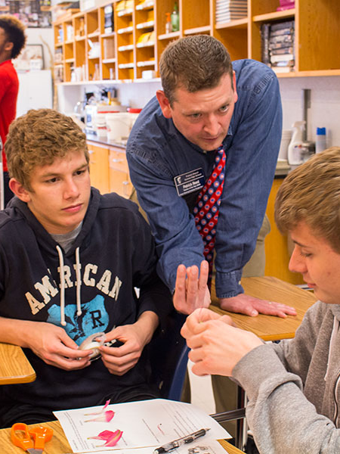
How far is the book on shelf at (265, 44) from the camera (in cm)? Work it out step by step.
Edges: (265, 23), (264, 63)
True size: about 23.9 cm
Size in pixels = sqrt((265 - 264)^2 + (63 - 23)^2) = 40 px
Focal length: about 650 px
Depth = focal length * true size / size in pixels = 650 * 23.9 / 40 = 388.4 cm
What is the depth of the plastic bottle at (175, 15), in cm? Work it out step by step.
Edges: (174, 2), (176, 31)
True size: about 23.1 cm
Size in pixels = sqrt((176 - 174)^2 + (31 - 2)^2) = 29 px
Depth = focal length * true size / size in pixels = 650 * 23.1 / 29 = 517.8 cm
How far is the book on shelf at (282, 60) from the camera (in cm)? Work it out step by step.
Edges: (270, 61), (294, 59)
True size: about 13.8 cm
Size in pixels = sqrt((294 - 270)^2 + (61 - 59)^2) = 24 px
Depth = focal length * true size / size in pixels = 650 * 13.8 / 24 = 373.8 cm
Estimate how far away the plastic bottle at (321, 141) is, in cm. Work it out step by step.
Edges: (321, 127), (321, 152)
True size: about 14.6 cm
Size in pixels = 152 - 127 = 25 px
Depth = focal length * true size / size in pixels = 650 * 14.6 / 25 = 379.6 cm
